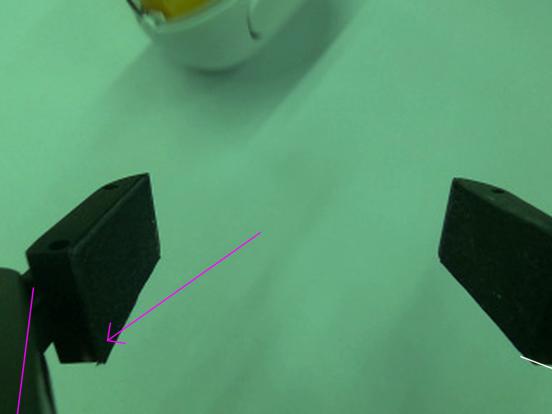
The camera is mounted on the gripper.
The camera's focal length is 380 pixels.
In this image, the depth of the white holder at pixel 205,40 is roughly 0.182 m.
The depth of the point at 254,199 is 0.203 m.
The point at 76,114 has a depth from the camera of 0.224 m.
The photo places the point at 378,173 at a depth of 0.203 m.
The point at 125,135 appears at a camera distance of 0.218 m.
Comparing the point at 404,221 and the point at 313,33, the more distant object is the point at 313,33.
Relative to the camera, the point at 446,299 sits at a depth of 0.184 m.
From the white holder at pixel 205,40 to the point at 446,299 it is 0.173 m.
